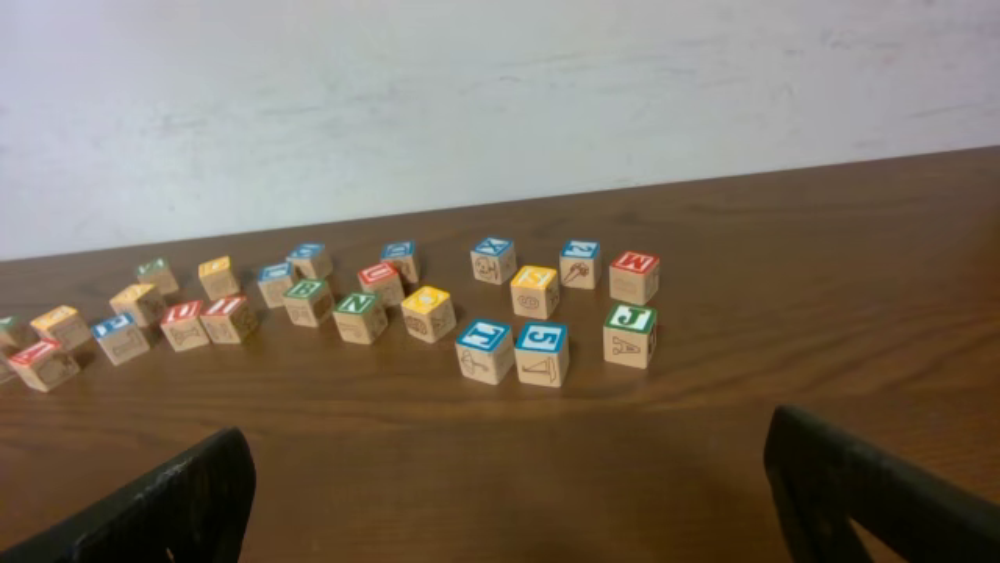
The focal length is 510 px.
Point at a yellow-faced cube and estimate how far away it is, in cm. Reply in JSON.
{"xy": [428, 310], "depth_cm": 38.6}
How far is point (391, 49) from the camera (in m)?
0.53
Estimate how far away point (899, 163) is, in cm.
55.3
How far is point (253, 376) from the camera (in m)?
0.40
